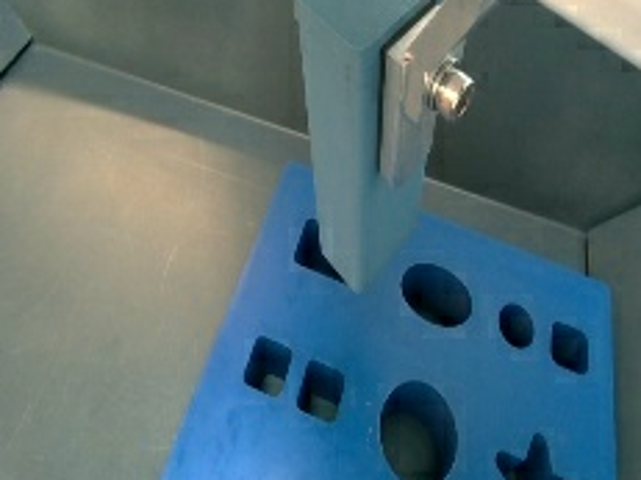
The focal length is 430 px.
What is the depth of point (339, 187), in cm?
15.5
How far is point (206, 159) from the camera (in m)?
0.376
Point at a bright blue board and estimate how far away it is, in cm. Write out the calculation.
Location: (528, 403)
Edge pixels: (209, 363), (611, 363)
Apparent size = 611 - 209 = 402 px
True size ≈ 24.1 cm
Distance = focal length * true size / apparent size = 430 * 24.1 / 402 = 25.8 cm
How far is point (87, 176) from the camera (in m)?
0.361
